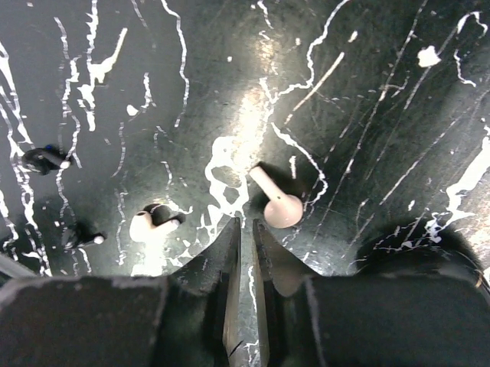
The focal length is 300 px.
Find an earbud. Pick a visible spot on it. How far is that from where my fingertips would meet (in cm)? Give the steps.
Where the fingertips would meet: pixel (244, 225), depth: about 14.9 cm
Earbud: pixel (143, 229), depth: about 18.1 cm
Ahead = object depth - fingertip depth = 18.1 - 14.9 = 3.2 cm
Right of the fingertips: about -6.1 cm
Down from the fingertips: about 0.7 cm
Distance = sqrt(ahead^2 + right^2 + down^2) = sqrt(3.2^2 + (-6.1)^2 + 0.7^2) = 6.9 cm
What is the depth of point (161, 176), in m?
0.17
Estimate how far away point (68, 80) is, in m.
0.17
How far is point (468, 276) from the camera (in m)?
0.11
